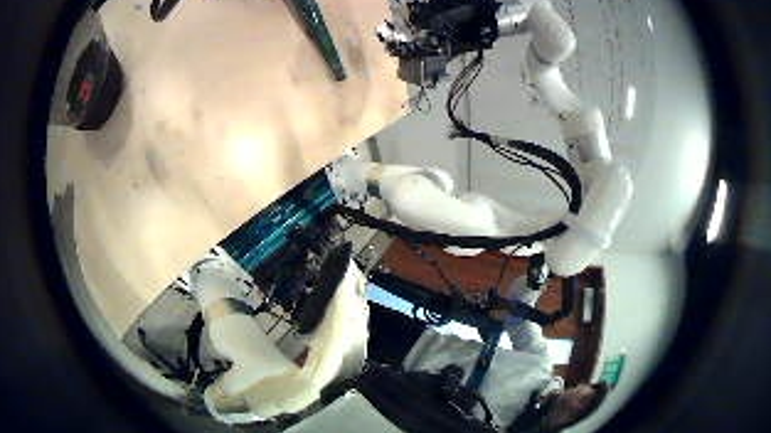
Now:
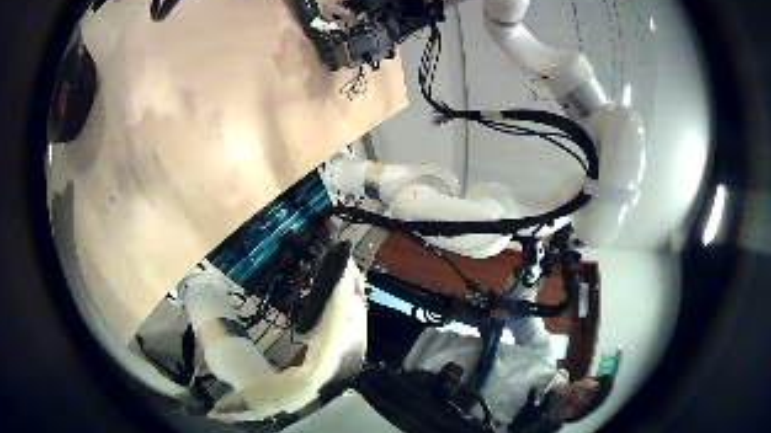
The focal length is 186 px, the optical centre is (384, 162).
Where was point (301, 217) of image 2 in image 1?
[308, 213]
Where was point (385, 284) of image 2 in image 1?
[387, 283]
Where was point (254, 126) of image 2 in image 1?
[269, 128]
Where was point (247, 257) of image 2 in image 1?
[256, 247]
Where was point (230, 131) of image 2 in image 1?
[247, 132]
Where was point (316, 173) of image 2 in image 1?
[323, 173]
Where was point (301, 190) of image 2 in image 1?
[309, 188]
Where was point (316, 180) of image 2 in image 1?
[323, 180]
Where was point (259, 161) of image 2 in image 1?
[272, 159]
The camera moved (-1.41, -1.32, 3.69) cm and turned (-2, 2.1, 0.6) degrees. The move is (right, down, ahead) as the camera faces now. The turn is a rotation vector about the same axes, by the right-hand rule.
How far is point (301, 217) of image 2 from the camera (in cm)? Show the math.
In image 1: (308, 213)
Lens distortion: small
Corrected for the turn = (308, 213) rotated by (2, -2.1, -0.6) degrees = (301, 208)
Shift in y = 208 - 217 = -9 px, too small to triangulate
Estimated depth ~ 43.3 cm
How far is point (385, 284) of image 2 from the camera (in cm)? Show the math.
In image 1: (387, 283)
Lens distortion: too large to triangulate
Estimated depth ~ 70.8 cm
